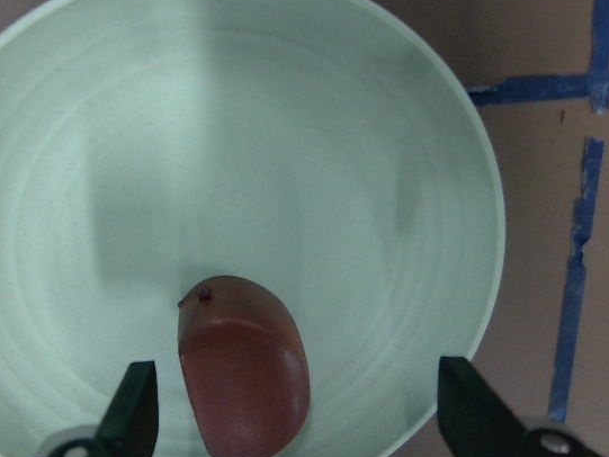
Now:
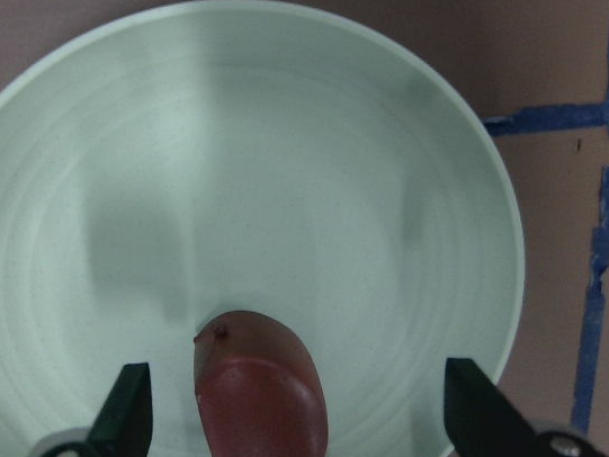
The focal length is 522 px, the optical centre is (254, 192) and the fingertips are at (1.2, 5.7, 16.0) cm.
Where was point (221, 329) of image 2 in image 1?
[205, 292]
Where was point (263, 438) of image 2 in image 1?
[246, 399]
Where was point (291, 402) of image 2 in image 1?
[274, 364]
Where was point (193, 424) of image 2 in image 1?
[176, 388]
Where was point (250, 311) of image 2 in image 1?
[235, 276]
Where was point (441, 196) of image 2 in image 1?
[427, 171]
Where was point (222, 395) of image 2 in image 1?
[205, 357]
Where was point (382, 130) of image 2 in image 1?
[369, 100]
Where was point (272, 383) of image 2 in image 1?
[256, 345]
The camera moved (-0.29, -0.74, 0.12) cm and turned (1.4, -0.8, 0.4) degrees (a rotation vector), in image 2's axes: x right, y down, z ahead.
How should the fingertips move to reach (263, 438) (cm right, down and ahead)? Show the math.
Match in image 1: (246, 399)
Lens distortion: small
Corrected for the turn = (246, 399) rotated by (-1.4, 0.8, -0.4) degrees = (255, 414)
Disparity in y = 414 − 438 = -24 px
Pixels from centre = 414 − 192 = 222 px
Depth = (focal length × move down − pixels from centre × move ahead) / disparity = (522 × (-0.74) − 222 × 0.12) / (-24) = (-386.28 − 26.64) / (-24) = -412.92 / (-24) = 17.2 cm
Right of the camera = (x − centre x) × depth / focal length = (263 − 254) × 17.2 / 522 = 0.3 cm
Down from the camera = (y − centre y) × depth / focal length = (438 − 192) × 17.2 / 522 = 8.1 cm
From the fingertips = (right, down, depth) − fingertips = (0.3, 8.1, 17.2) − (1.2, 5.7, 16.0) = (-0.9, 2.4, 1.2) cm
Would closing now pinch that exact spot? no
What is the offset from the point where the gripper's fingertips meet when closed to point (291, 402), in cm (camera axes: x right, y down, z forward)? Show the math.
Match in image 1: (274, 364)
Lens distortion: small
Corrected for the turn = (274, 364) rotated by (-1.4, 0.8, -0.4) degrees = (283, 378)
Disparity in y = 378 − 402 = -24 px
Pixels from centre = 378 − 192 = 186 px
Depth = (focal length × move down − pixels from centre × move ahead) / disparity = (522 × (-0.74) − 186 × 0.12) / (-24) = (-386.28 − 22.32) / (-24) = -408.6 / (-24) = 17.0 cm
Right of the camera = (x − centre x) × depth / focal length = (291 − 254) × 17.0 / 522 = 1.2 cm
Down from the camera = (y − centre y) × depth / focal length = (402 − 192) × 17.0 / 522 = 6.8 cm
From the fingertips = (right, down, depth) − fingertips = (1.2, 6.8, 17.0) − (1.2, 5.7, 16.0) = (0.0, 1.1, 1.0) cm
Would closing now pinch that exact spot? maybe
